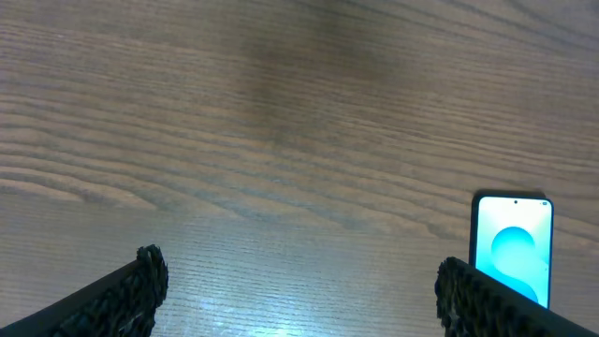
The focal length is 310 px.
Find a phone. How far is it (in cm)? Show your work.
Location: (512, 214)
Endpoints: (470, 246), (552, 250)
Size in pixels = sqrt((552 - 470)**2 + (250 - 246)**2) = 82 px
True size ~ 7.6 cm
Depth = focal length * true size / size in pixels = 310 * 7.6 / 82 = 28.7 cm
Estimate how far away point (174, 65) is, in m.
0.26
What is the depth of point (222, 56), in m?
0.27
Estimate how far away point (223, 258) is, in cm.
26.3
